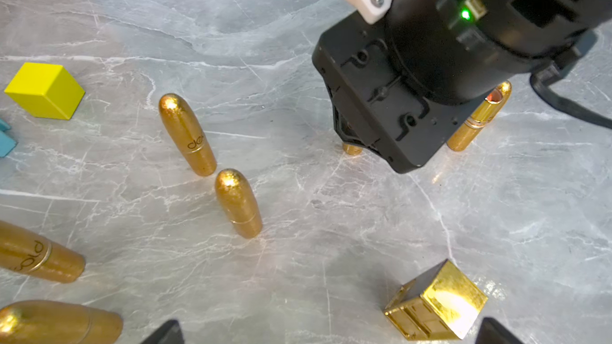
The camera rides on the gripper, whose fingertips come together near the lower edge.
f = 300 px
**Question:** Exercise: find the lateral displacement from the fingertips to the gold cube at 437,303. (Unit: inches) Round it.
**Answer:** Right 2 in

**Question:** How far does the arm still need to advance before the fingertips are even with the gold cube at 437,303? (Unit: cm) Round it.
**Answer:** 3 cm

